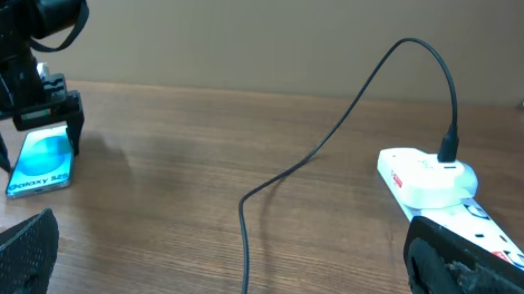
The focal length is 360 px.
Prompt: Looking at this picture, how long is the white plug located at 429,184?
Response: 97 mm

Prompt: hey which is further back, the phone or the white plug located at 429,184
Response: the phone

